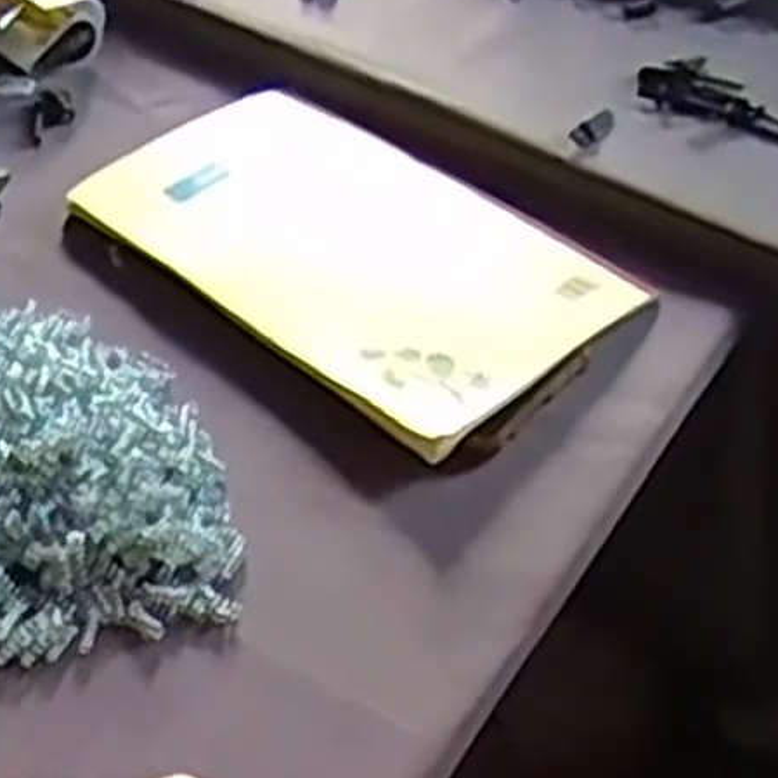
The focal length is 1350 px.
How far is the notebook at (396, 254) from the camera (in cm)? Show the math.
Edge pixels: (70, 190), (651, 303)
True size: about 24.3 cm
Apparent size = sqrt((651 - 70)^2 + (303 - 190)^2) = 592 px
Distance = focal length * true size / apparent size = 1350 * 24.3 / 592 = 55.4 cm
